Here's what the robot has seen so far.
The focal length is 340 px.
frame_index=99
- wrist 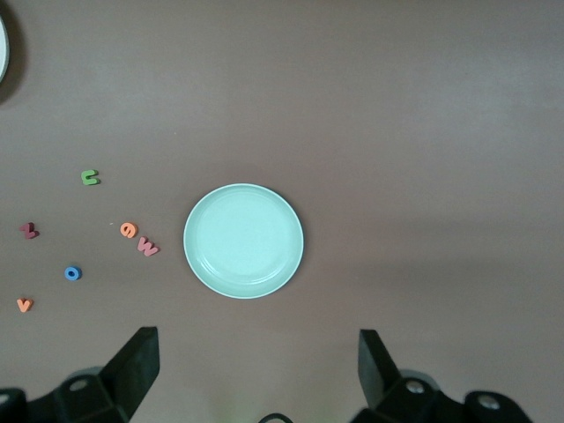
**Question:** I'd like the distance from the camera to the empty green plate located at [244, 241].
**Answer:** 584 millimetres

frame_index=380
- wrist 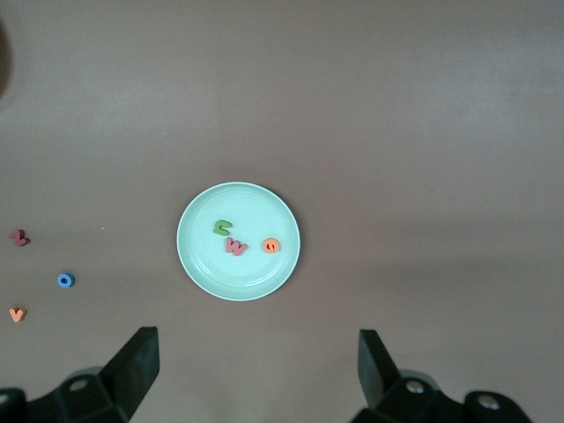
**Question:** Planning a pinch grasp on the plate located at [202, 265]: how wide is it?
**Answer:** 200 millimetres

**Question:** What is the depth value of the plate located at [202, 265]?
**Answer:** 572 millimetres

